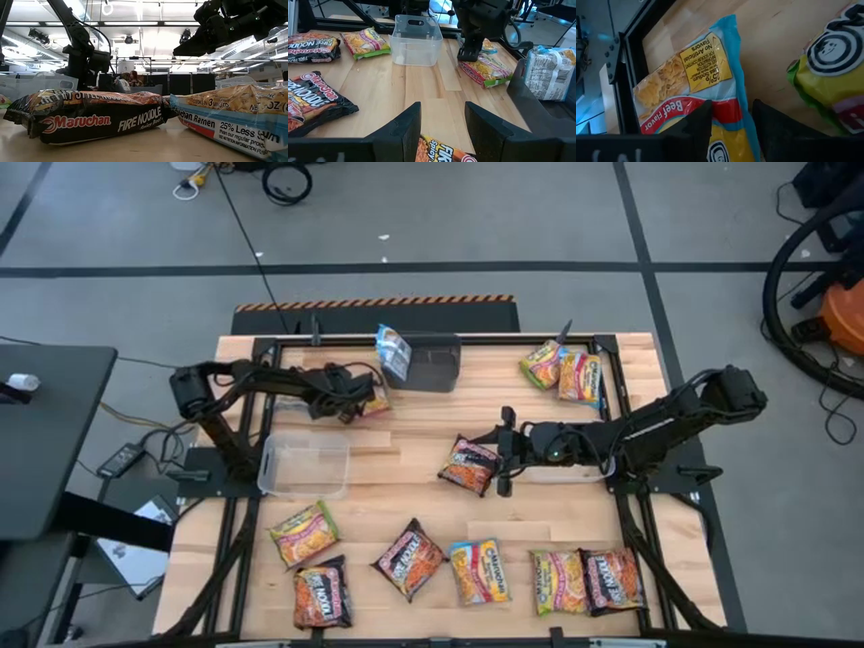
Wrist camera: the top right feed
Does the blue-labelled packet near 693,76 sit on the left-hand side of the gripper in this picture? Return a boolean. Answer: True
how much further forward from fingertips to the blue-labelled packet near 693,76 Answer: 0.6 cm in the pointing direction.
